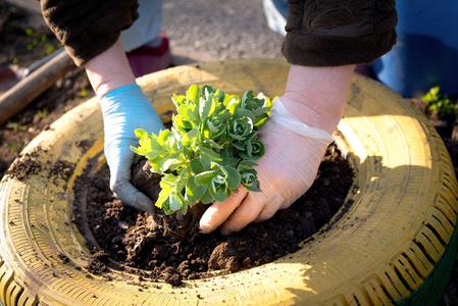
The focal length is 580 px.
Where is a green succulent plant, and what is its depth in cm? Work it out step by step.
Pixel: (206, 147)
Edges: (155, 204), (262, 94)
Size in pixels = √((262 − 155)² + (204 − 94)²) = 153 px
Physical size ≈ 16.3 cm
Depth = focal length × physical size ÷ size in pixels = 580 × 16.3 ÷ 153 = 61.8 cm
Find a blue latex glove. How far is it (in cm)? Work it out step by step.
Pixel: (122, 137)
Edges: (126, 86), (126, 203)
Size in pixels = 203 − 86 = 117 px
Physical size ≈ 15.8 cm
Depth = focal length × physical size ÷ size in pixels = 580 × 15.8 ÷ 117 = 78.3 cm
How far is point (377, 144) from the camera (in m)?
0.758
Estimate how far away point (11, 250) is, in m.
0.653
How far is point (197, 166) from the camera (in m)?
0.599
